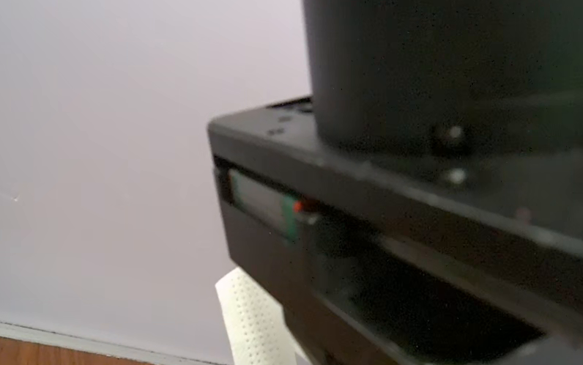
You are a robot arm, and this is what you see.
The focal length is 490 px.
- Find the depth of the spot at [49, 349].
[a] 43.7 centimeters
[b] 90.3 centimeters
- a
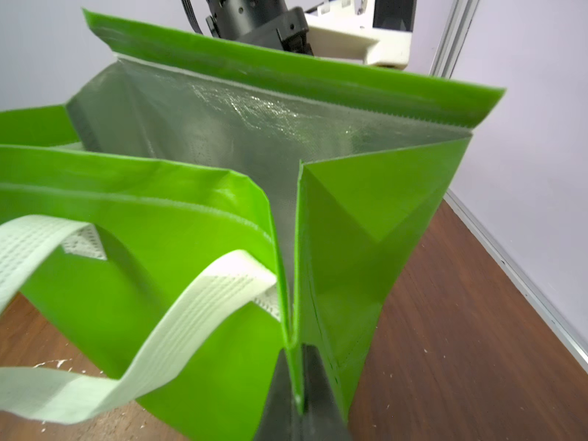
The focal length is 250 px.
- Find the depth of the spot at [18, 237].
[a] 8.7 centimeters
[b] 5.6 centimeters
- a
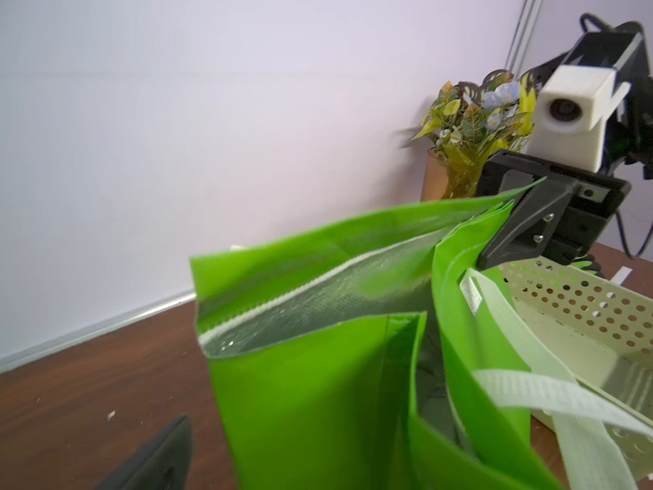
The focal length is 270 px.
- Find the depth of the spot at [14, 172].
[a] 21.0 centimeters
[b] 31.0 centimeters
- b
